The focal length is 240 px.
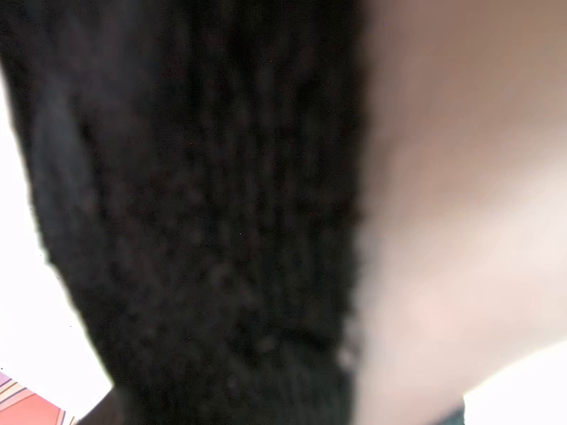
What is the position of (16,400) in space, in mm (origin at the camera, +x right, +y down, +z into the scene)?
(-578, 381, 474)

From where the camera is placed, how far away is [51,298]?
24.8 centimetres

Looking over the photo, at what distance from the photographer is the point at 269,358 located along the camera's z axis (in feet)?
0.197

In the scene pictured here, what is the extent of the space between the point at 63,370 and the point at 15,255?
267mm

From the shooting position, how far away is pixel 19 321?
0.994 ft

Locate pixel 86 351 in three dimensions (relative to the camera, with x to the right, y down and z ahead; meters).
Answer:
(-0.268, 0.176, 0.304)

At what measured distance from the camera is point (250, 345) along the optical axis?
0.196 feet

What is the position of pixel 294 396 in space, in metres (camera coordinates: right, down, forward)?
(0.003, 0.044, 0.061)

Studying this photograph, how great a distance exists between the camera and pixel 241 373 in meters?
0.061

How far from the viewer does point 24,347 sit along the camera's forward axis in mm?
353

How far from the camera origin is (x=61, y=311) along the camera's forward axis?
25.9cm

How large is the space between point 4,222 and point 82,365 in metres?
0.253

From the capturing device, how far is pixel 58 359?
0.346 m

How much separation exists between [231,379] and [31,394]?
774 millimetres

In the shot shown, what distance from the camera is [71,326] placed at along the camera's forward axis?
274 millimetres
